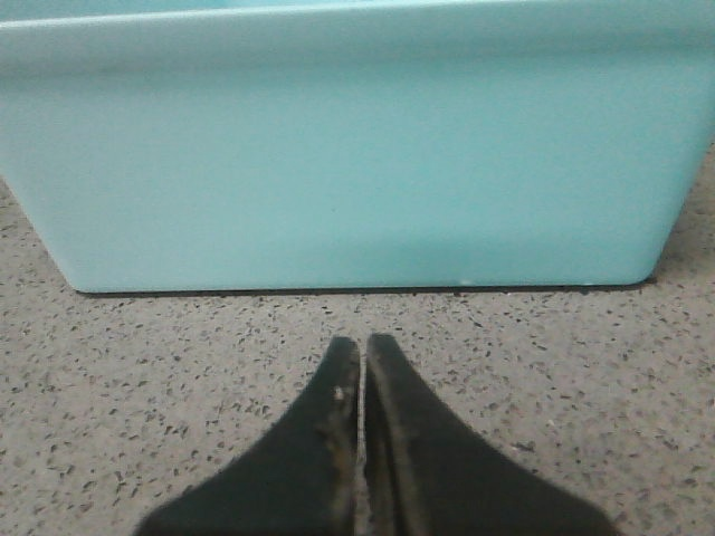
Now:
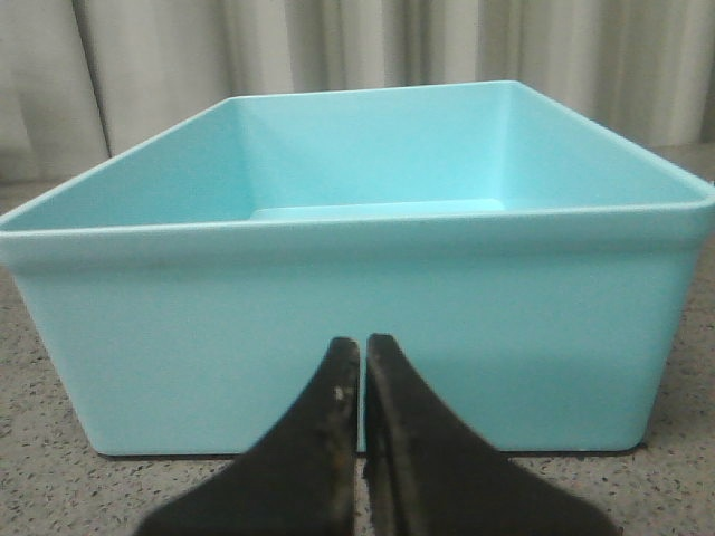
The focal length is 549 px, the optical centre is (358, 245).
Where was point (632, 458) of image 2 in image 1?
[640, 292]
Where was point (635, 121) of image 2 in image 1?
out of view
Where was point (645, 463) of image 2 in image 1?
[653, 297]
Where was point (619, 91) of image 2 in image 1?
out of view
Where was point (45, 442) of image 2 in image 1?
[19, 281]
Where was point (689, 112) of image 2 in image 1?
out of view
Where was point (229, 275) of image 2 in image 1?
[201, 81]
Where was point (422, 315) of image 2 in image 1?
[426, 132]
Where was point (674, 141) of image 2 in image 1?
out of view
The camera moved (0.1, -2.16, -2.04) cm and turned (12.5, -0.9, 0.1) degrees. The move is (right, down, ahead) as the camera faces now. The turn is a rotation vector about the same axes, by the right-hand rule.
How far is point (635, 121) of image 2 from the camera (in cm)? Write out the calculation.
Same point in image 1: out of view, so can't triangulate
Depth by eye: about 66.8 cm
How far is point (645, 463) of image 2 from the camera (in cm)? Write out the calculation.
Same point in image 1: (653, 297)
Lens distortion: small
Without the rotation = (653, 297) rotated by (-12.5, 0.9, -0.1) degrees = (678, 423)
Disparity in y = 423 - 463 = -40 px
Pixels from centre = 423 - 245 = 178 px
Depth = (focal length * move down - pixels from centre * move ahead) / disparity = (549 * (-2.16) - 178 * (-2.04)) / (-40) = (-1185.84 - (-363.12)) / (-40) = -822.72 / (-40) = 20.6 cm
